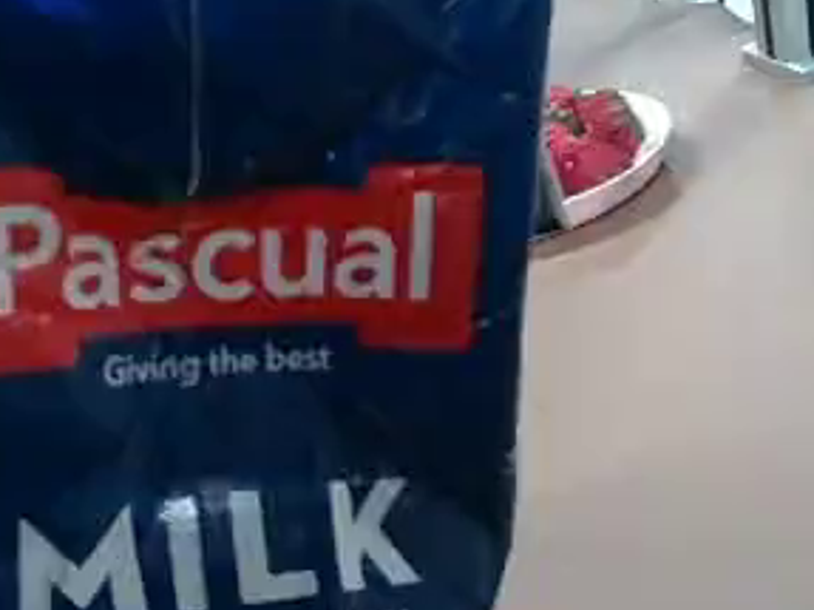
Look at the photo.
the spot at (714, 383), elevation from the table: 0.0 cm
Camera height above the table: 25.9 cm
